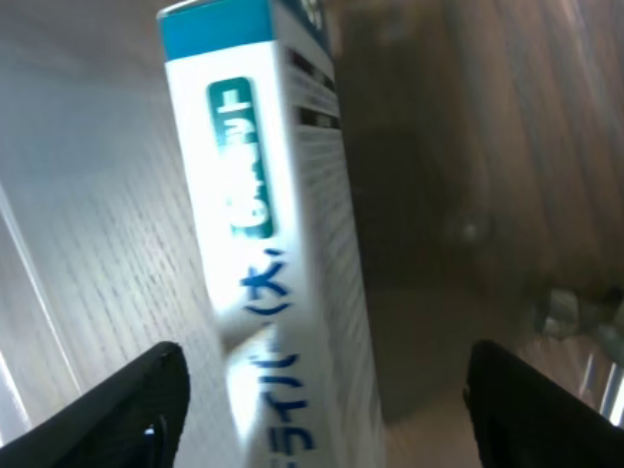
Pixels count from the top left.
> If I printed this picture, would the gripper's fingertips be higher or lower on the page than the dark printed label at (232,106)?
The gripper's fingertips are lower in the picture.
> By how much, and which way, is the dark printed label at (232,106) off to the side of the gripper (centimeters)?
Around 1.2 centimeters to the left.
